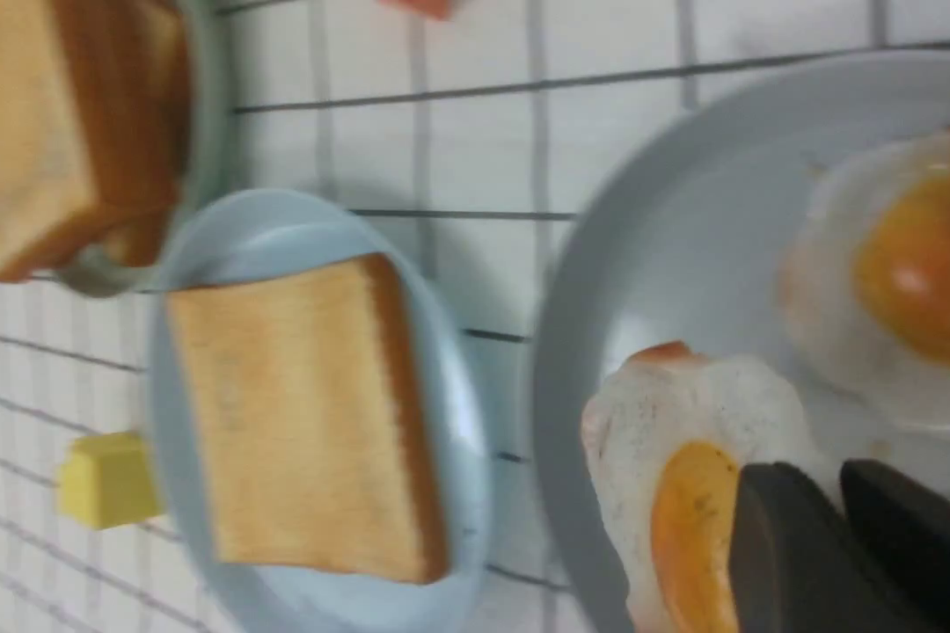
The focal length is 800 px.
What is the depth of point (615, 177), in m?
0.211
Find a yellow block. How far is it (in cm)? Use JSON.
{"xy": [109, 498], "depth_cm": 37.2}
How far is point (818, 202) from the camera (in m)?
0.194
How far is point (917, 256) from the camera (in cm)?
17.6
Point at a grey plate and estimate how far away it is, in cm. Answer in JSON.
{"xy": [683, 236], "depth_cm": 21.7}
